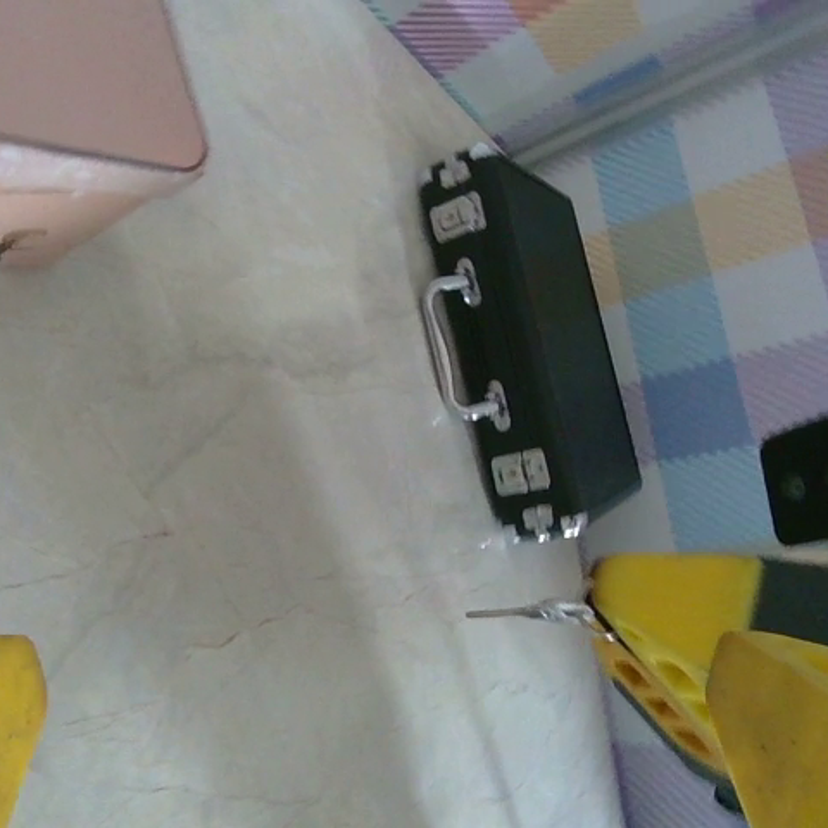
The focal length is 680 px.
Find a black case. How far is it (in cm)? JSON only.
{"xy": [513, 285], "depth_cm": 49.1}
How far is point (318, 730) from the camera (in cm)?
31.3
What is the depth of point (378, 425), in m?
0.415
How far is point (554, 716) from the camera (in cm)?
52.1
